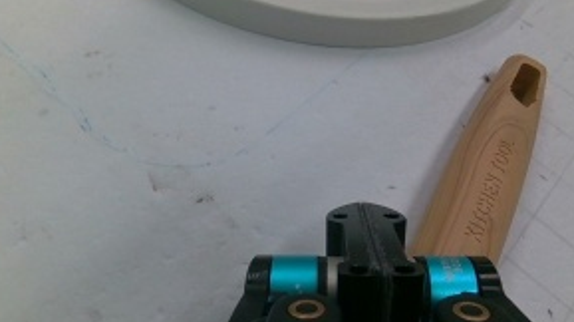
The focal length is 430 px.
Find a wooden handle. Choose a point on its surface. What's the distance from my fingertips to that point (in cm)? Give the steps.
Where the fingertips would meet: at (356, 248), depth ≈ 11.4 cm
Wooden handle: at (463, 227), depth ≈ 10.6 cm
Forward = object depth - fingertip depth = 10.6 - 11.4 = -0.8 cm
Right of the fingertips ≈ 2.6 cm
Down from the fingertips ≈ -0.6 cm
Total distance = sqrt(forward^2 + right^2 + down^2) = sqrt((-0.8)^2 + 2.6^2 + (-0.6)^2) = 2.8 cm
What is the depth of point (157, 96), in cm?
13.9
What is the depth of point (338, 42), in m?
0.156
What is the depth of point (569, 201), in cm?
14.4
